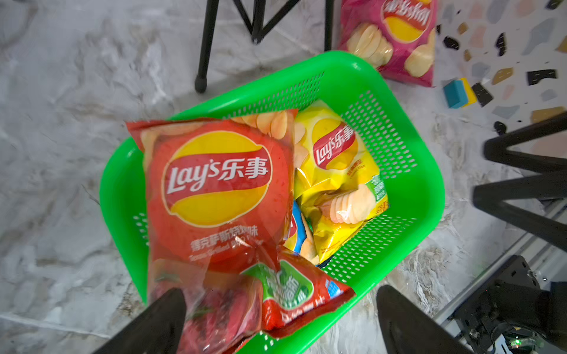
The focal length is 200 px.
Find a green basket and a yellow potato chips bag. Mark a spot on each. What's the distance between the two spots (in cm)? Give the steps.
Green basket: pixel (335, 78), depth ≈ 29.4 cm
Yellow potato chips bag: pixel (339, 191), depth ≈ 25.9 cm
Difference in the image plane ≈ 15.6 cm
Depth difference = 29.4 − 25.9 = 3.5 cm
Total distance = √(difference in the image plane² + depth difference²) = √(15.6² + 3.5²) = 16.0 cm
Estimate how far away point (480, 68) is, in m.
0.50
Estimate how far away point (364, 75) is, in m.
0.28
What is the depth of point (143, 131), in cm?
15.3
